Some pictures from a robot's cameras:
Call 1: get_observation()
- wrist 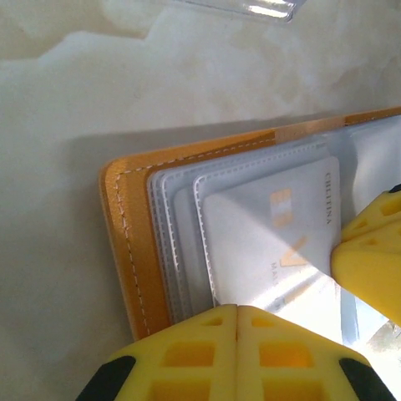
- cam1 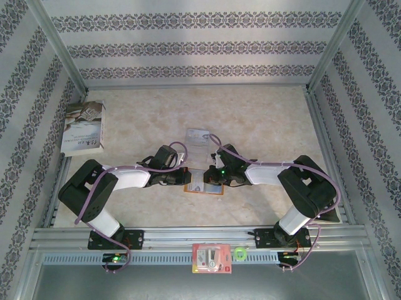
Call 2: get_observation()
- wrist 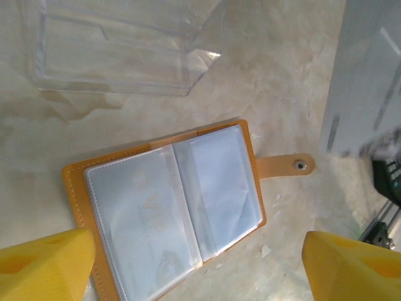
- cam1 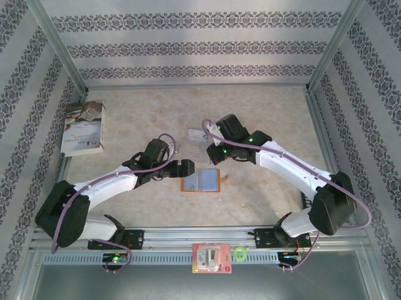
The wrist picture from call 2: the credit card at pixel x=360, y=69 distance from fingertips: 3.7 inches
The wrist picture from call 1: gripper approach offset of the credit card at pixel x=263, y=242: 0.5 inches
